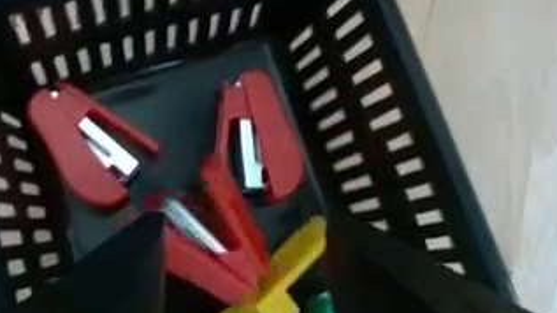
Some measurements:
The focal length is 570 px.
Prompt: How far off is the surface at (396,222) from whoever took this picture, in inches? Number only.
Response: 6.6

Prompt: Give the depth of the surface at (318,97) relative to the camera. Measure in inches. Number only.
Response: 7.3

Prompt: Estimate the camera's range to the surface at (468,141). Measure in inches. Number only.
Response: 8.5

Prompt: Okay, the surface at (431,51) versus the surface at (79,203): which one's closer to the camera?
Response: surface at (79,203)

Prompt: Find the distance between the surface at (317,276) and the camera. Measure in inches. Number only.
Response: 7.3

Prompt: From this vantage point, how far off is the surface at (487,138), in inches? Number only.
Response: 8.6

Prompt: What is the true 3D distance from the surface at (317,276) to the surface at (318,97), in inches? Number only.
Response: 2.2

